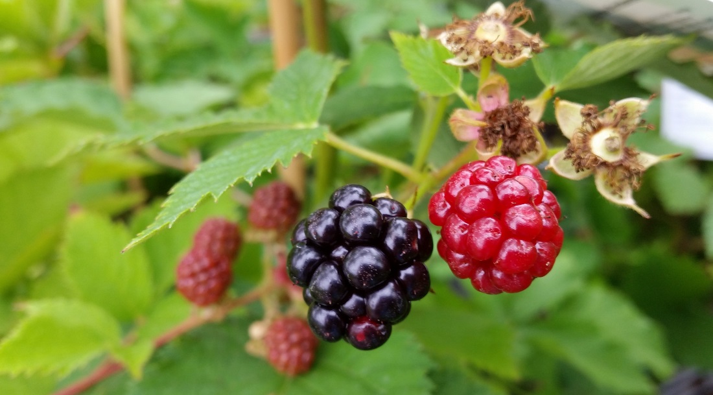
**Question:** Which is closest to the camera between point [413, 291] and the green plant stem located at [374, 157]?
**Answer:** Point [413, 291].

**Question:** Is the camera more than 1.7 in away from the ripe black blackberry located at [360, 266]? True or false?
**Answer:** True.

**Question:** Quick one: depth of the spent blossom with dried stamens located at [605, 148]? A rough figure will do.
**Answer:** 9 cm.

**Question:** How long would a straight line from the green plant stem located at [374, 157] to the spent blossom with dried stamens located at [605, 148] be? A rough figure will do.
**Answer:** 4 cm.

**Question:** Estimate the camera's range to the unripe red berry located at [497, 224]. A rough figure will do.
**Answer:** 9 cm.

